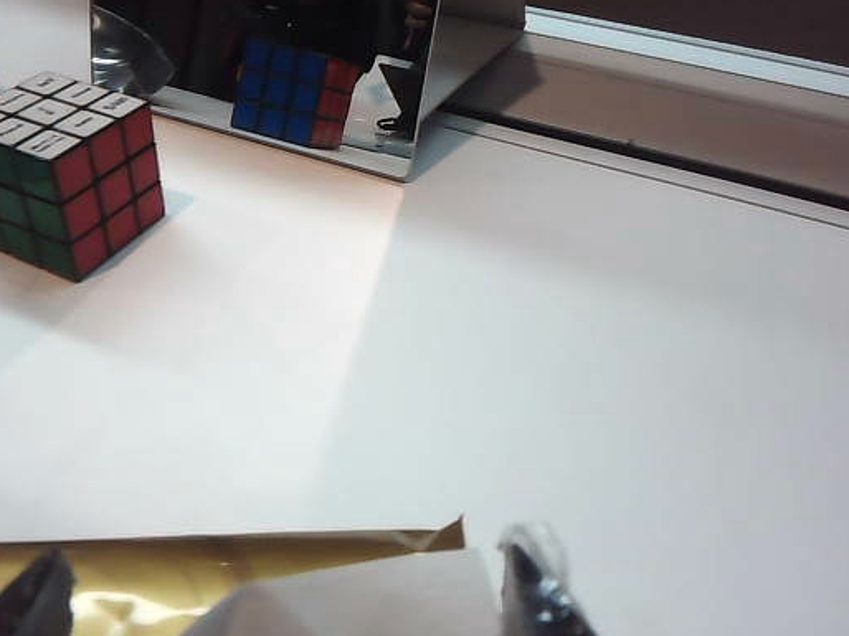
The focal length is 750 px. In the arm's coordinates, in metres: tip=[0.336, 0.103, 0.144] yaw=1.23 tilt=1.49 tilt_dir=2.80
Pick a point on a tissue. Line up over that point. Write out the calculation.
Tissue: pixel (352, 613)
Where the gripper would land: (292, 605)
Gap right in the picture ~ 0.008 m
Gap up in the picture ~ 0.002 m
Picture right, in the arm's axes = (cos(yaw), sin(yaw)) = (cos(1.23), sin(1.23)) = (0.334, 0.942)
Picture up, in the arm's axes = (-sin(yaw), cos(yaw)) = (-0.942, 0.334)
Move = gap right * picture right + gap up * picture up = 0.008 * (0.334, 0.942) + 0.002 * (-0.942, 0.334) = (0.001, 0.008) m
Target = tip + move = (0.336, 0.103) + (0.001, 0.008) = (0.337, 0.111) m
Distance to move = sqrt(0.001**2 + 0.008**2) = 0.008 m
Lined up already (within 0.02 m)? 0.008 < 0.02, so yes
